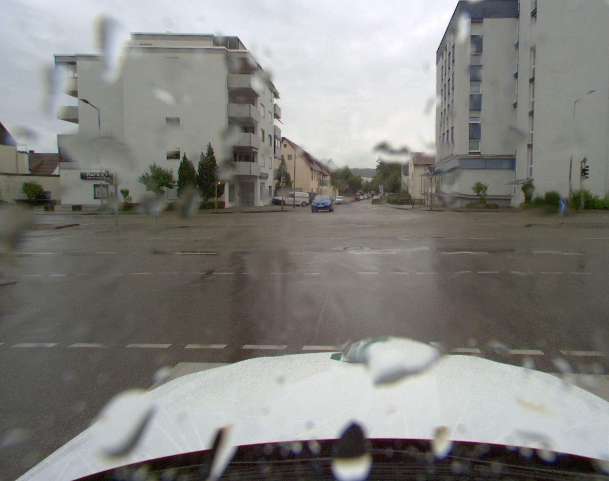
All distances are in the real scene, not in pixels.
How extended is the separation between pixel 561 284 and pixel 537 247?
6.10 m

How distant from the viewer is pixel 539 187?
28.8 metres

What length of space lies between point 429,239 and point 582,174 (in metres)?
19.6

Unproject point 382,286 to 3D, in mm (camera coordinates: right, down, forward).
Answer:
(1581, 883, 7470)

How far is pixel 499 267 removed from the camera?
9083 millimetres

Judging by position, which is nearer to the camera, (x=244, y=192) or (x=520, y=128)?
(x=520, y=128)

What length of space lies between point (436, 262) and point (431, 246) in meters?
3.33

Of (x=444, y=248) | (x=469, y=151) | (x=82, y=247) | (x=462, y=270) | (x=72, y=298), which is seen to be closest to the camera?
(x=72, y=298)

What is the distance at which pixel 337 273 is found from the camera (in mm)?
9004

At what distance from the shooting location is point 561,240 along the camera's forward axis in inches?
524

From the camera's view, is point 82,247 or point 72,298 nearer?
point 72,298

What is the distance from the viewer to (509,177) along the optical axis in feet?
111

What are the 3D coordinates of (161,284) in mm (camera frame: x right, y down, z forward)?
(-2889, 880, 8513)

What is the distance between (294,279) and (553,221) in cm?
1853

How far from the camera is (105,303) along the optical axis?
7271 millimetres

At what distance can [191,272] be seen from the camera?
9.79 meters

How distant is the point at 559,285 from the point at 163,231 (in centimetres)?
1779

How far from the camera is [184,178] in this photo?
33511 mm

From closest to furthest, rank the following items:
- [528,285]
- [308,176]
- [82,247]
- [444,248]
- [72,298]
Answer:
[528,285]
[72,298]
[444,248]
[82,247]
[308,176]

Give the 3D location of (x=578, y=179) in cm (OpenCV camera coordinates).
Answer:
(2259, -489, 2813)

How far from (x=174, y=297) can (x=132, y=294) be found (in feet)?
3.24

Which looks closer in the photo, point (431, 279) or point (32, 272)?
point (431, 279)

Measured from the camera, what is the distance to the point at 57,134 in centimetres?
4079
